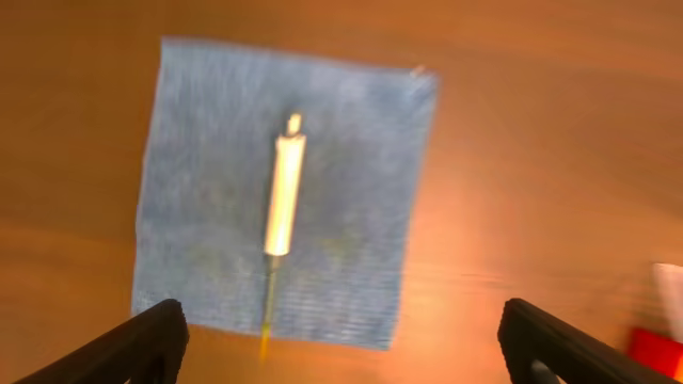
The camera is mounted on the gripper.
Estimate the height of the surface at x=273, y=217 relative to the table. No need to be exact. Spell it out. two centimetres
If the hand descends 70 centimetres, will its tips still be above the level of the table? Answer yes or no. no
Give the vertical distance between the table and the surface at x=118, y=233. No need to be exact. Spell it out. zero centimetres
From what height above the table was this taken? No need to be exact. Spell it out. thirty-eight centimetres
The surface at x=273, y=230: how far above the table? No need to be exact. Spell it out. two centimetres
